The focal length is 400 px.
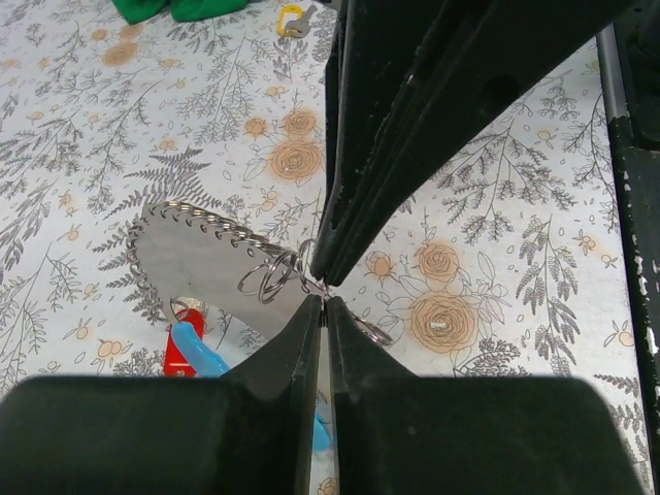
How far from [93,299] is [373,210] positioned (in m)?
0.259

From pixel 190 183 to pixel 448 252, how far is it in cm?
21.0

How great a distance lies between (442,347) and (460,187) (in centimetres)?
12.0

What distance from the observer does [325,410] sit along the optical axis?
22.9cm

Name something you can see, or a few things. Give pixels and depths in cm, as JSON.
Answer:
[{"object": "light yellow key", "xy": [292, 14], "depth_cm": 41.7}]

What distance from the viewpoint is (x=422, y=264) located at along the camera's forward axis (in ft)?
0.875

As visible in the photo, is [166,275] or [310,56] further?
[310,56]

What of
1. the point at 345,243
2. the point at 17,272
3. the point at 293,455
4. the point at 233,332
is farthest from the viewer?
the point at 17,272

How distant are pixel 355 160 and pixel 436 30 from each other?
1.38 inches

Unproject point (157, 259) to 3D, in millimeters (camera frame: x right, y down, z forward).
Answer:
(-95, 4, 217)

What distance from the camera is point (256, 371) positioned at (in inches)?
3.14

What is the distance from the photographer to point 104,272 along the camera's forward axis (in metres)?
0.297

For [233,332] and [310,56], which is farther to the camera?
[310,56]

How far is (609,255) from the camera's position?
25.3cm

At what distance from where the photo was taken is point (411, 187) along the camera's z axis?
10.4 cm

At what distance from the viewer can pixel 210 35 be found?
422mm

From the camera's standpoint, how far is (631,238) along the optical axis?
10.04 inches

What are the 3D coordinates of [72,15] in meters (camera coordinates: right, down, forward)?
(-0.313, -0.286, 0.479)
